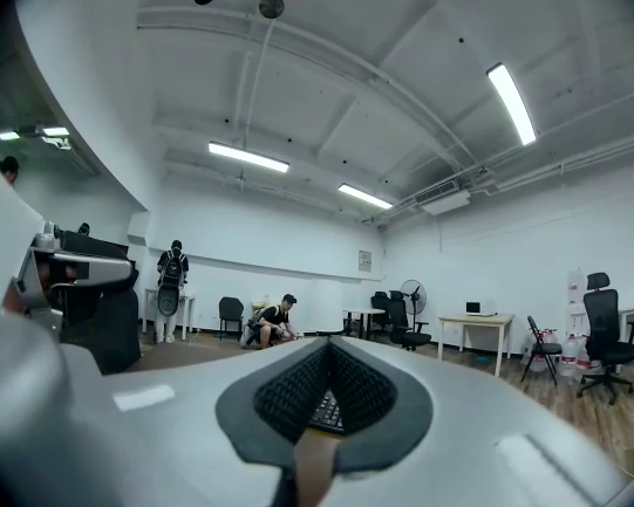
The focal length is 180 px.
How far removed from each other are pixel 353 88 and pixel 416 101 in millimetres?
895

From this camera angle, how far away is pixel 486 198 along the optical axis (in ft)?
9.062

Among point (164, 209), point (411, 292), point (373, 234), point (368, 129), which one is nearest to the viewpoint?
point (368, 129)

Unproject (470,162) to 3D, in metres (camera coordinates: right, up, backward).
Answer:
(3.124, 1.879, -2.637)

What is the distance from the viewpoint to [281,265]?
13.841 feet

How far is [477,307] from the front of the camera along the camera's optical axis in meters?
2.331

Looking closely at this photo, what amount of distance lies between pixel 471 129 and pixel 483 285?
9.779ft

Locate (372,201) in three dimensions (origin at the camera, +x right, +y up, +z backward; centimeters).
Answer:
(114.3, 107.8, -349.6)

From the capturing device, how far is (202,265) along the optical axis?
3.490m

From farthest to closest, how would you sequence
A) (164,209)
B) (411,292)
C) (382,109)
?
(411,292)
(164,209)
(382,109)

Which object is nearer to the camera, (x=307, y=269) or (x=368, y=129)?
(x=368, y=129)

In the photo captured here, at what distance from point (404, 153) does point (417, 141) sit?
38.7cm

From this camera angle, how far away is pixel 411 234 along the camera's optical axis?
184.54 inches

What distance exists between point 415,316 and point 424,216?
2714 mm

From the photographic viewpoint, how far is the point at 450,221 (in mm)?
3598

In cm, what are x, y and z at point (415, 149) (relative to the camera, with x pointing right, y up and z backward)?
(182.9, 196.6, -274.3)

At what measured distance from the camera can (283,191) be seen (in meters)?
3.841

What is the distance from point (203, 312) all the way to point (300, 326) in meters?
2.272

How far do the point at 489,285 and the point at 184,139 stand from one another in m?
6.646

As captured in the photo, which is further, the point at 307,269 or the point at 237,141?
the point at 307,269

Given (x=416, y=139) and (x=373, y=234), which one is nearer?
(x=416, y=139)

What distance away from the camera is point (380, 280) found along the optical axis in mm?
5508

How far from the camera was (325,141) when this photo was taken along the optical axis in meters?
2.891
